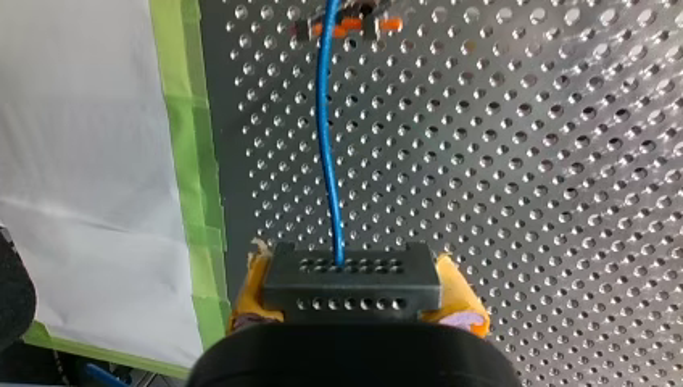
Camera-to-black connector at <351, 270> range? I need it in cm. Answer in JSON.
=> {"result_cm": 11.3}
From where this photo was taken, how far away is pixel <598, 170>? I need it in cm. Answer in JSON.
=> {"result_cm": 33.5}
Say the depth of pixel <263, 141>. I need it in cm. Answer in JSON.
=> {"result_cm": 39.6}
